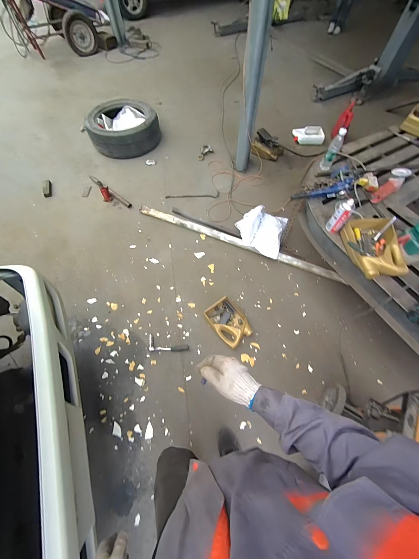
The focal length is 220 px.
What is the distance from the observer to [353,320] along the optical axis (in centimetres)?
147.9

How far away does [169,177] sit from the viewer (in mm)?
2166

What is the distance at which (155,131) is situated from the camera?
2.284 metres

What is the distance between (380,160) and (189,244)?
1.433 meters

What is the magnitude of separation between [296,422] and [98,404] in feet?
4.007

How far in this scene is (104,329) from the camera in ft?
4.743

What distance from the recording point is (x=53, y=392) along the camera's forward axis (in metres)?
0.730

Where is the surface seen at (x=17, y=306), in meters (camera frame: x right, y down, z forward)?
(-0.822, 0.116, 0.947)

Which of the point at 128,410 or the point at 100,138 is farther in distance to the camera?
the point at 100,138

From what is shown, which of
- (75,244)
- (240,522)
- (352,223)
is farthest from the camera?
(75,244)

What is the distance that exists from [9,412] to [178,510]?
68.8 centimetres

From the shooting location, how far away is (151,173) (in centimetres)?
218.4

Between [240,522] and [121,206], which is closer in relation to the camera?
[240,522]

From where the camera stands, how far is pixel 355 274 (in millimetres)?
1155

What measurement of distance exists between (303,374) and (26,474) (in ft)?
4.303

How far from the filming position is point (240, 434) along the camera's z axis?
1177 mm

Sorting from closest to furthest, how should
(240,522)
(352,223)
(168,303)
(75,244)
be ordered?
1. (240,522)
2. (352,223)
3. (168,303)
4. (75,244)

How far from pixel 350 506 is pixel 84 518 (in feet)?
2.710

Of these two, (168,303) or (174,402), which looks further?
(168,303)

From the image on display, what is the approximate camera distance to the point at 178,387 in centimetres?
127.8

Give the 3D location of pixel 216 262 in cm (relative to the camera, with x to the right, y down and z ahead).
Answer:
(5.3, -12.7, 169.4)

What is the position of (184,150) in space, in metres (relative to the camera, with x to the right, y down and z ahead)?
(-0.262, -1.369, 2.348)

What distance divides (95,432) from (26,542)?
21.94 inches
